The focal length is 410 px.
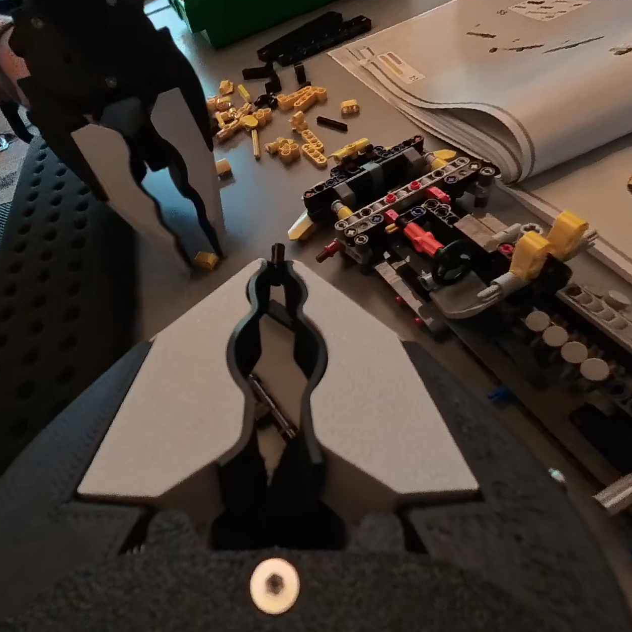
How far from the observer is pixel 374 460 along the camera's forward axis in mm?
70

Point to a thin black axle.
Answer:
(276, 255)

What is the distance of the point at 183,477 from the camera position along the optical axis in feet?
0.21

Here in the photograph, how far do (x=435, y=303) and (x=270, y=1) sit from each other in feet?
1.47

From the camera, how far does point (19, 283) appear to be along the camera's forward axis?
251mm

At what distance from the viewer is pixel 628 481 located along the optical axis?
0.15 meters

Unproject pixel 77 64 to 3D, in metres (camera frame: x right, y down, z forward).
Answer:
(-0.130, -0.136, 0.206)

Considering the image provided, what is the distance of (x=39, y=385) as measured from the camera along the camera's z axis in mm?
201

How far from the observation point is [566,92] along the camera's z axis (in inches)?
9.43

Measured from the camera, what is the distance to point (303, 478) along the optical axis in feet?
0.58

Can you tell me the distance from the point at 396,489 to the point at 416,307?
0.489 feet

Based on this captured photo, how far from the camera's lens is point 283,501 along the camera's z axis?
0.17 metres

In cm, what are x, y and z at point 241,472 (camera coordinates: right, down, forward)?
(-1.4, 2.8, 7.2)
